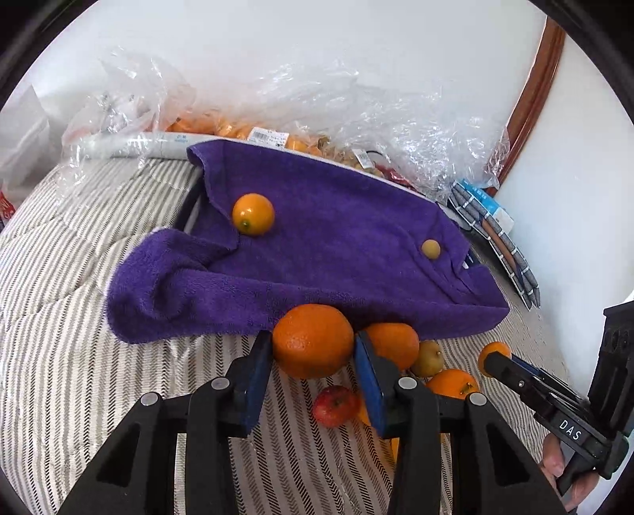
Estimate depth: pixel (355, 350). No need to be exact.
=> I'd say 5 inches.
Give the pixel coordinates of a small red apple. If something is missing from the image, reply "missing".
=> (336, 405)
